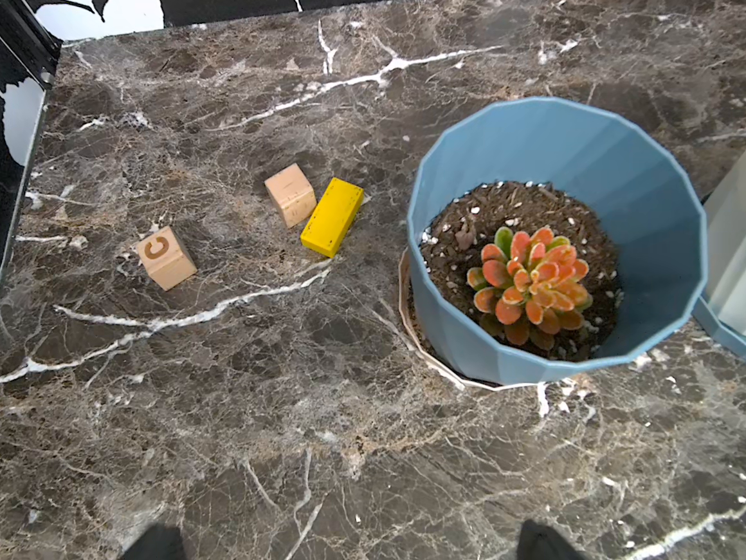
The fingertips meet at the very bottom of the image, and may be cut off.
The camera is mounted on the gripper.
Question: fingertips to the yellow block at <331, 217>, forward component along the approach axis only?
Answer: 10.8 inches

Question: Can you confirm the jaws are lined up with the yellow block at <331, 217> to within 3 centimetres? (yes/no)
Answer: yes

